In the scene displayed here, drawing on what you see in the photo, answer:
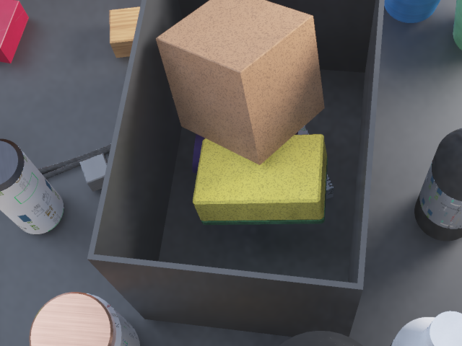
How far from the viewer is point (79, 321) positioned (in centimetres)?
65.9

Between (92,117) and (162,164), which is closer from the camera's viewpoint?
(162,164)

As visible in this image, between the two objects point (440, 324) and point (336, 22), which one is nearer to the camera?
point (440, 324)

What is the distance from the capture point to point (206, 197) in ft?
2.137

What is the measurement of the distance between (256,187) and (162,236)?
7.16 inches

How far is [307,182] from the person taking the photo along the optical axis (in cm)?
63.9

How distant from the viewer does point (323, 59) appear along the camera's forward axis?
0.831m

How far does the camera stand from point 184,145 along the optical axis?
83.1 centimetres

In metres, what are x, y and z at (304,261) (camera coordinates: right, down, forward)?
(0.073, 0.089, 0.771)

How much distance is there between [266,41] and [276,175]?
114 mm

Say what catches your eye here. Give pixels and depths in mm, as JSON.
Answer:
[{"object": "block", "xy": [94, 171], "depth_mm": 803}, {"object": "sponge", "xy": [263, 185], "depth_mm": 646}]

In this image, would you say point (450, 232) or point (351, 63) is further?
point (351, 63)

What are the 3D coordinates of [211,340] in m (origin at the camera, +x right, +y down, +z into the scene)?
(-0.019, 0.164, 0.753)

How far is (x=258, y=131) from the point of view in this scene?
0.631m

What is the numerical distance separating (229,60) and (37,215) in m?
0.285

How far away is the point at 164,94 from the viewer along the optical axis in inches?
29.20

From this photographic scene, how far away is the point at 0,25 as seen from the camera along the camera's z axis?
87.3cm

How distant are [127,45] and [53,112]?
113 mm
